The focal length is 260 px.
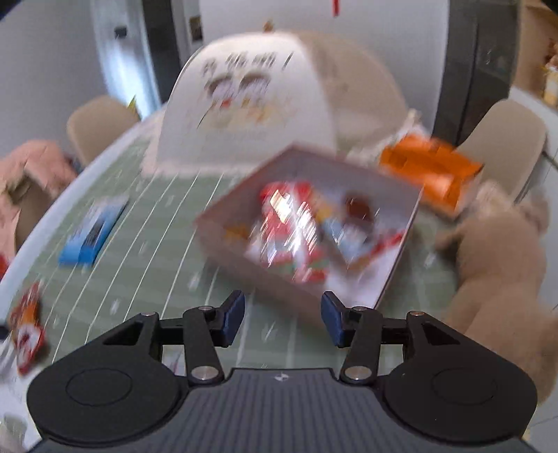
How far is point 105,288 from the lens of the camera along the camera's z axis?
0.277m

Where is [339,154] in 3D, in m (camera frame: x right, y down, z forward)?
(0.096, -0.134, 0.407)

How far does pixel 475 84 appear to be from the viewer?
101.0 cm

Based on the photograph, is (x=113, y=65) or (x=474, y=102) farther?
(x=113, y=65)

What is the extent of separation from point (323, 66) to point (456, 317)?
1.432 ft

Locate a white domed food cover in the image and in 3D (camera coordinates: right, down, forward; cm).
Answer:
(244, 98), at (-6.6, -24.4, 41.2)

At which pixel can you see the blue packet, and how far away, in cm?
(92,232), 33.1 cm

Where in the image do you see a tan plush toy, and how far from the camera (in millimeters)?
(499,244), 185 millimeters

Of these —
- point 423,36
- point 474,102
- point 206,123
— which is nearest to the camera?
point 206,123

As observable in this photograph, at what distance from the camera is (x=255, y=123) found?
16.49 inches

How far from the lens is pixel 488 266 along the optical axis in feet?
0.608

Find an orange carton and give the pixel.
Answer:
[429,171]

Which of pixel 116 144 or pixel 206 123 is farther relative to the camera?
pixel 116 144

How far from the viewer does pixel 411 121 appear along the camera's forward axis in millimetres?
579

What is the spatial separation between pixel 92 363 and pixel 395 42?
2.092 metres

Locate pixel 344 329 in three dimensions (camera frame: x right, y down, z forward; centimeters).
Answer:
(2.3, 3.5, 9.1)

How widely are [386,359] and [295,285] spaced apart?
11.2 cm

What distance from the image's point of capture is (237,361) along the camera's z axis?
0.218m

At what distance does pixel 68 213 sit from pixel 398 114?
2.612 feet

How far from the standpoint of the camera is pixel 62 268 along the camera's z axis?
0.301 meters

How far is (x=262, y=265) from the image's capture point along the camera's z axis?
8.75 inches
